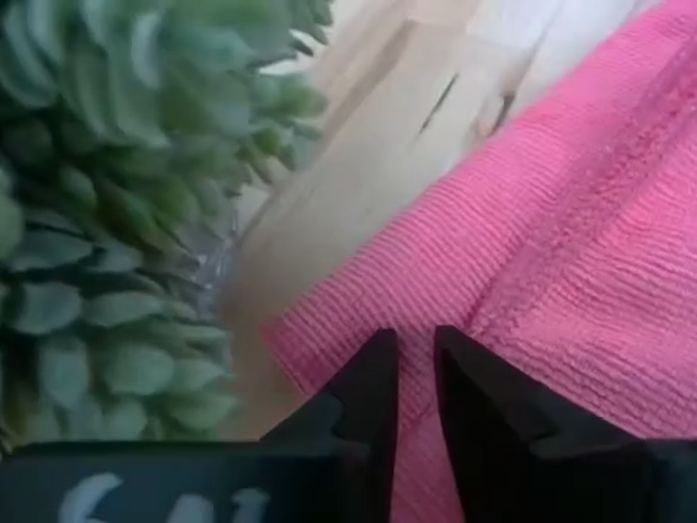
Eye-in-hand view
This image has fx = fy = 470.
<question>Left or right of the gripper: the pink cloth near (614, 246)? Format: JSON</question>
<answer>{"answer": "right"}</answer>
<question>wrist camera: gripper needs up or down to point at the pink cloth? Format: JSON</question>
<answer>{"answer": "up"}</answer>
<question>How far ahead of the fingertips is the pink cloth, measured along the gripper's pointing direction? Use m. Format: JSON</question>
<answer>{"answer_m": 0.016}</answer>
